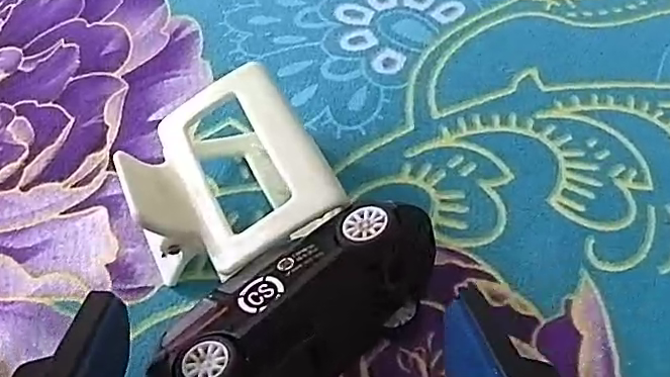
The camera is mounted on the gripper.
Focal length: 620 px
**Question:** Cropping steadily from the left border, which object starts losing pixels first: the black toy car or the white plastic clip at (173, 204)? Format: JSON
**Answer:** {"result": "the white plastic clip"}

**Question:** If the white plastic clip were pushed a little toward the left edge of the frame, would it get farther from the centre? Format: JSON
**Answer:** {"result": "yes"}

